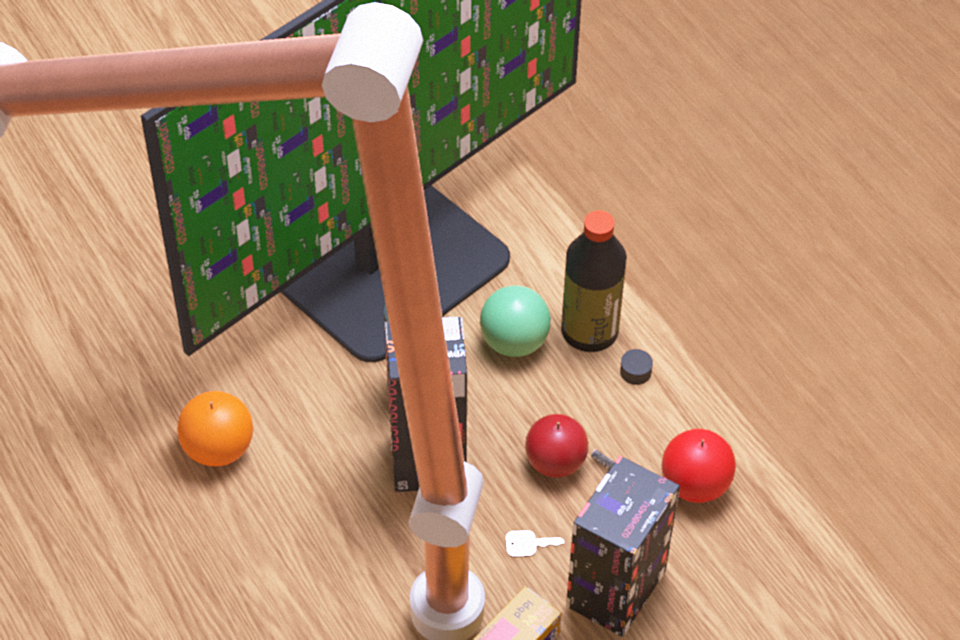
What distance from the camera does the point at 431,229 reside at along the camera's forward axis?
217.2 cm

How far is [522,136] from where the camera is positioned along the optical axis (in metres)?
3.330

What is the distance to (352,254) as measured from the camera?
2149mm

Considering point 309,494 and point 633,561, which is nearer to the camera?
point 633,561

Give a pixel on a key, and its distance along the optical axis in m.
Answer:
(527,543), 1.936 m

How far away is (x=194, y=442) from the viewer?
6.384ft

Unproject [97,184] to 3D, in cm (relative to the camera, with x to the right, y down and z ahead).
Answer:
(-43.0, -15.2, 222.1)

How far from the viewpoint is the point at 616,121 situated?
11.001 ft

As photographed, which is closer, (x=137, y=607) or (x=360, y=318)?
(x=137, y=607)

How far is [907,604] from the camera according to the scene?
9.141 feet

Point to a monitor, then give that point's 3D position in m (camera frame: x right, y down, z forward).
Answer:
(304, 178), at (-0.170, -0.137, 1.910)

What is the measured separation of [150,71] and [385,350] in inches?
27.79

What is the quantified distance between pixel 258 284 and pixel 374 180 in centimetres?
59.7

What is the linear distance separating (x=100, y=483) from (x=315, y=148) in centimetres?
40.5

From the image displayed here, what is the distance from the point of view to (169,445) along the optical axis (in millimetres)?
2006

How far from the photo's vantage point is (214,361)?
207.2 centimetres

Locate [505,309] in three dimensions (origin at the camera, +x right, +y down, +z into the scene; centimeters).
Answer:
(2.6, -1.1, 202.7)

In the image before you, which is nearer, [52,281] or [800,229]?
[52,281]

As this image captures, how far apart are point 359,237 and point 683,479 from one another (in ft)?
1.451
